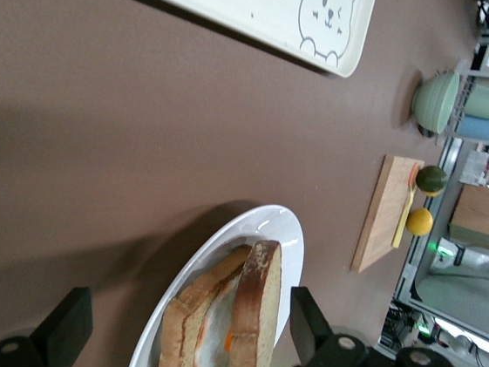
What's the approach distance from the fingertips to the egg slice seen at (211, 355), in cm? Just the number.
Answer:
7.9
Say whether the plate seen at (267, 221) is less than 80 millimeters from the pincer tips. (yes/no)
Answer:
No
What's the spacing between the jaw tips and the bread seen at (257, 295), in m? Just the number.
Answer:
0.076
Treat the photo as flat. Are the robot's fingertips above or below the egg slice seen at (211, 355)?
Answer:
Above
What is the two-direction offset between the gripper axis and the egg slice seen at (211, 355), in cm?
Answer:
right by 0.9, then down by 8.5
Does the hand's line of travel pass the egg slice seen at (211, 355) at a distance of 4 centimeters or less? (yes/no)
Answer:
No
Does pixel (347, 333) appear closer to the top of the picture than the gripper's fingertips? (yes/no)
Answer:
No
